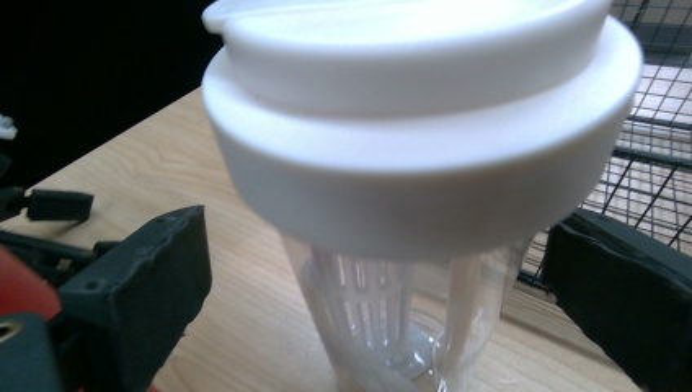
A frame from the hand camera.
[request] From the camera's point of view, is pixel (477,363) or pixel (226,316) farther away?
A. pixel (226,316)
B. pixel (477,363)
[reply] A. pixel (226,316)
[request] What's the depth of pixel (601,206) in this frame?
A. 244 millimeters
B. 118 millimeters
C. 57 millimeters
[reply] A. 244 millimeters
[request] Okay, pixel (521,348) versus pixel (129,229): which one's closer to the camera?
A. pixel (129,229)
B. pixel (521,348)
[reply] B. pixel (521,348)
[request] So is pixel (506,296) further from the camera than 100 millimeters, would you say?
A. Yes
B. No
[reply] A. Yes
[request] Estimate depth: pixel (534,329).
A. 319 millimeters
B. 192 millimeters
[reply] B. 192 millimeters
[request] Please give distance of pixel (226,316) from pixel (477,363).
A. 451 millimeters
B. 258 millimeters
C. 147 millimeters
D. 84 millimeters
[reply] C. 147 millimeters
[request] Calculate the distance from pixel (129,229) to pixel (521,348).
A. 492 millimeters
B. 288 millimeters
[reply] B. 288 millimeters
